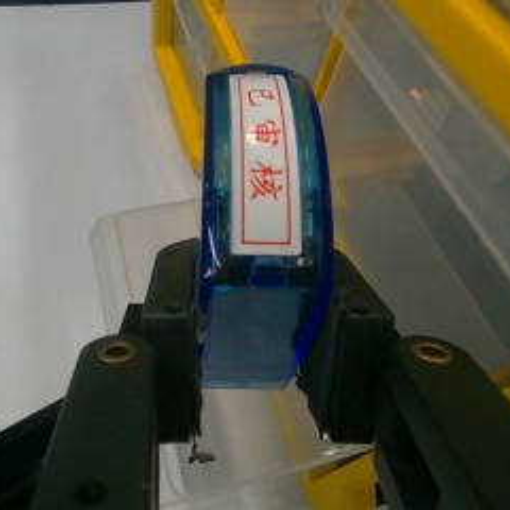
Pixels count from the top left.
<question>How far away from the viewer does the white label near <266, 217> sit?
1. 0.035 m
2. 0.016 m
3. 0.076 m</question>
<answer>3</answer>
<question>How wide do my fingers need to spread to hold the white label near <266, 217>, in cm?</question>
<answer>1.1 cm</answer>
